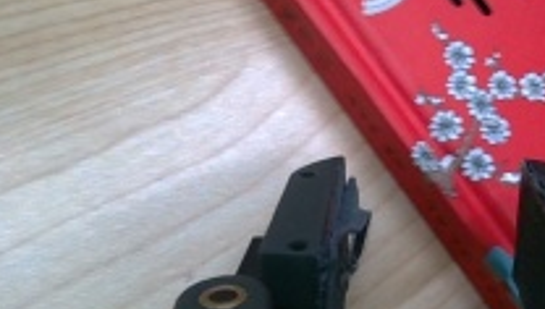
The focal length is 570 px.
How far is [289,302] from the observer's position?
0.069m

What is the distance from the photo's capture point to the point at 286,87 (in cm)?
12.0

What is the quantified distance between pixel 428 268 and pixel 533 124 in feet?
0.123

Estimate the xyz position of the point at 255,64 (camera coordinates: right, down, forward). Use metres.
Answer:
(-0.003, -0.018, 0.120)

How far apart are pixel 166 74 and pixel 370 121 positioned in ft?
0.133

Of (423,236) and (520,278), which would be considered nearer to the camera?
(520,278)

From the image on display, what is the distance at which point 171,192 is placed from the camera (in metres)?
0.107

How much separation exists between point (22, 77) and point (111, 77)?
0.014 meters

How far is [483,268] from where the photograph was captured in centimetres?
10.8

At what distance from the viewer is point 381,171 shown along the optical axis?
0.118 m

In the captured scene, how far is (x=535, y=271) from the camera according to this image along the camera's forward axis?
82 millimetres

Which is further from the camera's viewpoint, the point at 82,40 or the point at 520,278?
the point at 82,40

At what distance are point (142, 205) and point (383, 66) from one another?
2.08 inches

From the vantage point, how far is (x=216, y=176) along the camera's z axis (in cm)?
11.0

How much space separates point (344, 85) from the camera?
0.117 meters

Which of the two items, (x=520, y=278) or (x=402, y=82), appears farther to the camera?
(x=402, y=82)

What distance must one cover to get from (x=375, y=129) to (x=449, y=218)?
0.077 ft

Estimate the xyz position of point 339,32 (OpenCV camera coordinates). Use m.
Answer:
(0.014, -0.024, 0.115)

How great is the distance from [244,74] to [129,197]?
1.32 inches

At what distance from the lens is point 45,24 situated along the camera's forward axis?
4.48 inches

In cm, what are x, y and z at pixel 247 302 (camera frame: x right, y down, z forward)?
(-0.3, 1.7, 6.7)
